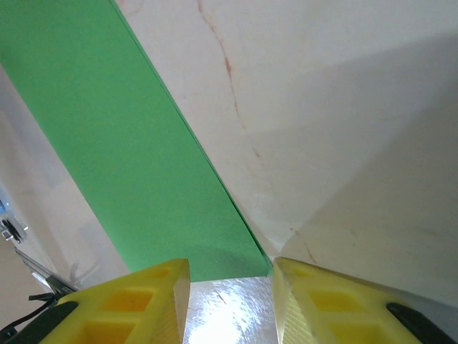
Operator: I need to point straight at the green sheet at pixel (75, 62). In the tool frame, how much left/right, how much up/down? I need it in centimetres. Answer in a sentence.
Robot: Move 5.9 centimeters to the left and 6.2 centimeters up.
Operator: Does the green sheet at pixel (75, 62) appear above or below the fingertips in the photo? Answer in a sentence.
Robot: The green sheet at pixel (75, 62) appears above the fingertips in the photo.
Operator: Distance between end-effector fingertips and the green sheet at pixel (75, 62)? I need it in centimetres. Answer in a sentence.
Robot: The green sheet is 9.5 centimeters away.
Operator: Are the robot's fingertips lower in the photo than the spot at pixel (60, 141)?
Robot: Yes.
